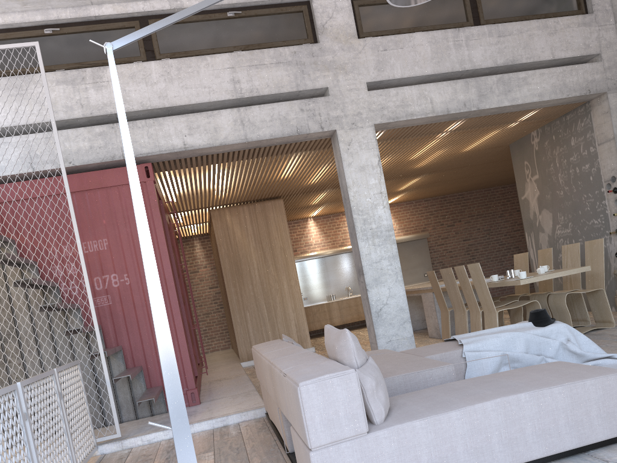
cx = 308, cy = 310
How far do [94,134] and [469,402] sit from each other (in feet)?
18.2

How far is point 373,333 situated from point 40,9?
5673 mm

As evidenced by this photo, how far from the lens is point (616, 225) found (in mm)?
7998

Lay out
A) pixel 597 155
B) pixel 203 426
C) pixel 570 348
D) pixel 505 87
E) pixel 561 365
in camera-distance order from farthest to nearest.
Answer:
pixel 597 155, pixel 505 87, pixel 203 426, pixel 570 348, pixel 561 365

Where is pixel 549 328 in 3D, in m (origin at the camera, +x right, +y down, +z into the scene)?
(2.35, 0.17, 5.15)

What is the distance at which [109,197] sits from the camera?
653 cm

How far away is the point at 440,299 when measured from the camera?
8.35 m

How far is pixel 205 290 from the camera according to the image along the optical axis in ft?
47.1

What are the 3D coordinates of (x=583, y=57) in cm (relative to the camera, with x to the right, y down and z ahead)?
(400, -369, 769)

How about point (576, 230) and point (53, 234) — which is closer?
point (53, 234)

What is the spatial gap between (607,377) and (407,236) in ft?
39.4

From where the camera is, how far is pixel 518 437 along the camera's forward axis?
299 cm

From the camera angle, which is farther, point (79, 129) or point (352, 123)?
point (352, 123)

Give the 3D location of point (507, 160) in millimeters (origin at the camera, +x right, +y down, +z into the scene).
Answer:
(4415, -3358, 11749)

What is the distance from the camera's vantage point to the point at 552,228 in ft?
30.9

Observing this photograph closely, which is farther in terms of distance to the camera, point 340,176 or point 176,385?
point 340,176

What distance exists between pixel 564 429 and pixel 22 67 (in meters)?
6.91

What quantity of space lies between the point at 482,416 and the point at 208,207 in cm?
855

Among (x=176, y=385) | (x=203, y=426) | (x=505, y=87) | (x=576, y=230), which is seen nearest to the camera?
(x=176, y=385)

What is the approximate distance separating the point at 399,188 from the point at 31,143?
340 inches

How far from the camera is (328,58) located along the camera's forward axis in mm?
6912

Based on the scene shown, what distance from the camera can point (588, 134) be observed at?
817 centimetres

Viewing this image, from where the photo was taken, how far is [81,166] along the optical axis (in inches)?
252
